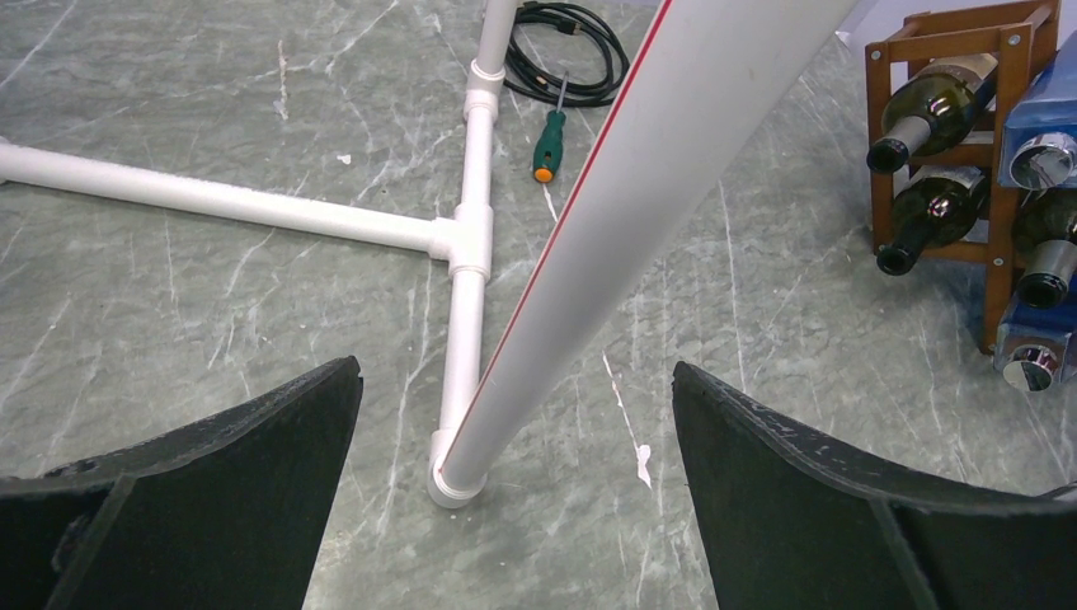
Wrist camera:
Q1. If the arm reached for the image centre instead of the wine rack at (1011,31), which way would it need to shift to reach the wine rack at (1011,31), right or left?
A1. right

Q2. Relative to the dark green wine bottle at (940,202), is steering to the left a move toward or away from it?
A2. away from

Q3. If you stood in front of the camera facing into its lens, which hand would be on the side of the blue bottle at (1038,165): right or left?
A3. left

